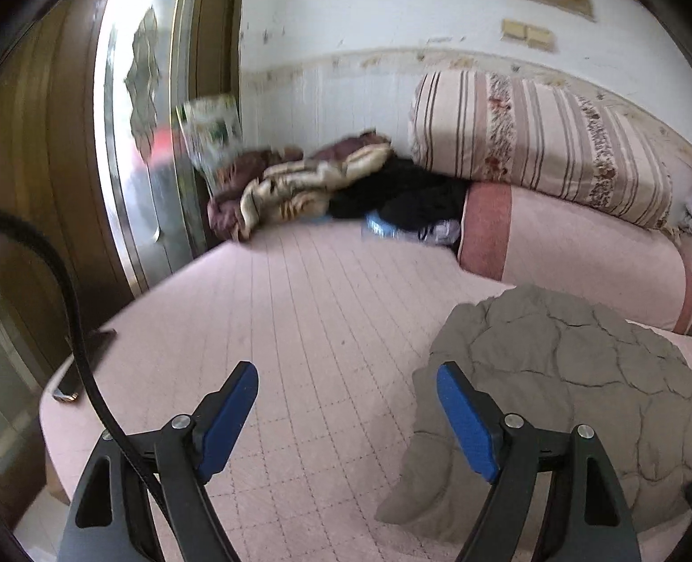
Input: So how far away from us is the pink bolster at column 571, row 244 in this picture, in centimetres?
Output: roughly 45.9 centimetres
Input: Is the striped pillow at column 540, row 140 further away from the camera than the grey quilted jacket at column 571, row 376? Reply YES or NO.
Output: YES
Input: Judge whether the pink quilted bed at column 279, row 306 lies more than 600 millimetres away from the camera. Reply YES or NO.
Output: NO
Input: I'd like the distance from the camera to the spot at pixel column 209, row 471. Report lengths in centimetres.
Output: roughly 5.5 centimetres
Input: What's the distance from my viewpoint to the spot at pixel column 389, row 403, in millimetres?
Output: roughly 279 millimetres
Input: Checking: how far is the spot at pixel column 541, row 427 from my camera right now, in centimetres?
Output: roughly 14.1 centimetres
